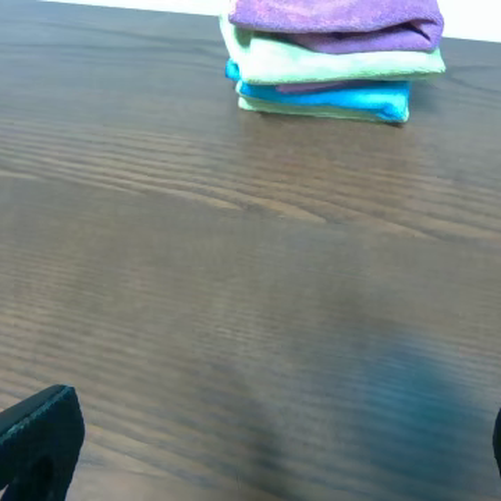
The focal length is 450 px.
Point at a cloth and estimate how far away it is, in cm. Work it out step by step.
Position in the image: (276, 63)
Endpoints: (228, 49), (424, 78)
Apparent size = sqrt((424 - 228)**2 + (78 - 49)**2) = 198 px
Actual size ~ 15.9 cm
Depth = focal length * actual size / apparent size = 450 * 15.9 / 198 = 36.1 cm
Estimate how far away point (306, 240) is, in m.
0.306
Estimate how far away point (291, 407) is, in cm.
22.7
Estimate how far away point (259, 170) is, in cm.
35.8
